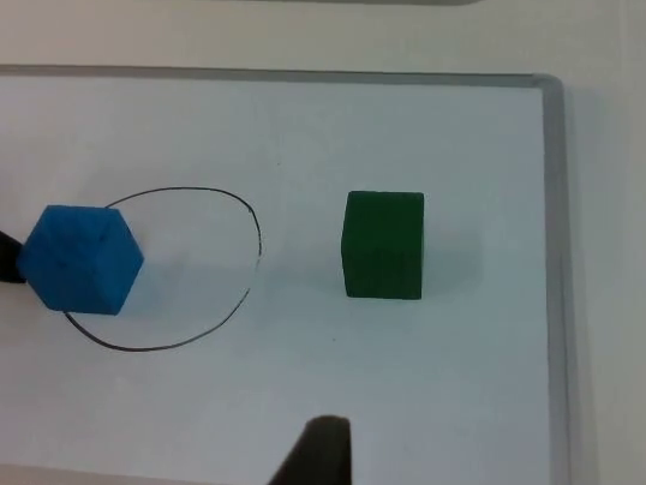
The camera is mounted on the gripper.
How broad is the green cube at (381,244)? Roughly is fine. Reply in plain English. The green cube at (381,244) has a width of 5 cm.
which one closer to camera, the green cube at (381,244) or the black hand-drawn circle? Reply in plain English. Between the green cube at (381,244) and the black hand-drawn circle, the lens is nearest to the green cube.
